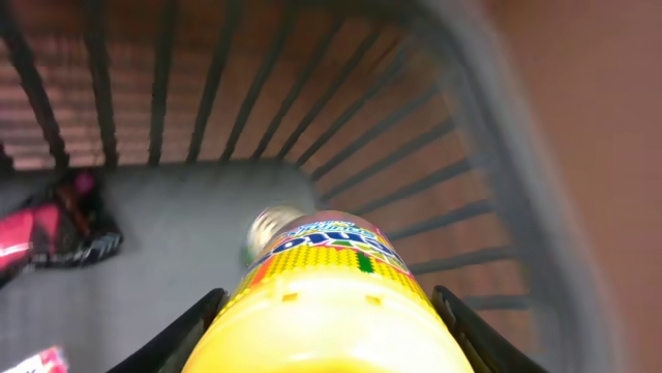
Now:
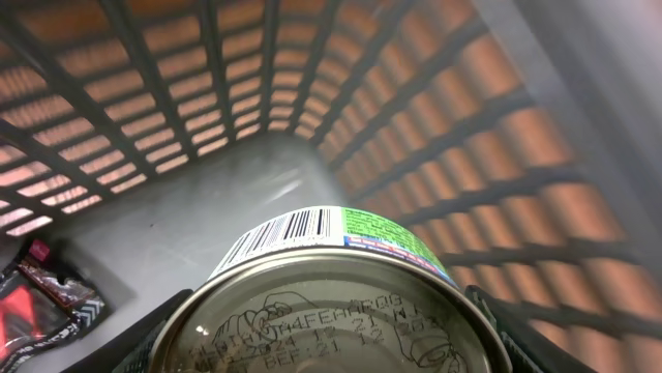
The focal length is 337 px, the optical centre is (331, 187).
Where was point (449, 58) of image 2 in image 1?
[427, 141]
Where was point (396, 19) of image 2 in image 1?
[404, 114]
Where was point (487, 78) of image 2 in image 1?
[445, 156]
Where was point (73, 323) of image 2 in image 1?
[86, 250]
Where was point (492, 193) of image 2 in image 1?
[434, 222]
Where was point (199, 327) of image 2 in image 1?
moved
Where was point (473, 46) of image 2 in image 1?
[441, 138]
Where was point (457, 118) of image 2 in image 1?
[427, 173]
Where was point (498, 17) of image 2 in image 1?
[456, 128]
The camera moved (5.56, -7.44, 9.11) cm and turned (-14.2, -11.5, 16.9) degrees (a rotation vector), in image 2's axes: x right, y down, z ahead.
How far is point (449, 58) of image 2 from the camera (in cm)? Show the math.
Same point in image 1: (427, 141)
Lens distortion: small
Without the rotation = (427, 141) rotated by (14.2, 11.5, -16.9) degrees = (482, 2)
Shift in y = 2 - 58 = -56 px
Pixels from centre = 2 - 187 = -185 px
Depth = (focal length * move down - pixels from centre * move ahead) / shift = (337 * (-7.44) - (-185) * 9.11) / (-56) = (-2507.28 - (-1685.35)) / (-56) = -821.93 / (-56) = 14.7 cm
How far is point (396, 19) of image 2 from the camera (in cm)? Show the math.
Same point in image 1: (404, 114)
Lens distortion: small
Without the rotation = (404, 114) rotated by (14.2, 11.5, -16.9) degrees = (447, -21)
Shift in x = 447 - 396 = 51 px
Pixels from centre = 447 - 331 = 116 px
Depth = (focal length * move right - pixels from centre * move ahead) / shift = (337 * 5.56 - 116 * 9.11) / 51 = (1873.72 - 1056.76) / 51 = 816.96 / 51 = 16.0 cm
